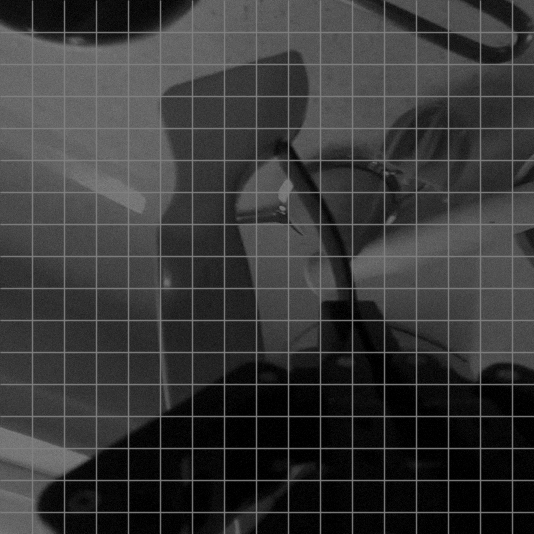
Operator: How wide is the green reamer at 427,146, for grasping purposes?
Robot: about 2.3 inches
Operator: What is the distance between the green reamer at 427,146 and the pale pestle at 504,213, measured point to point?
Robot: about 2.9 inches
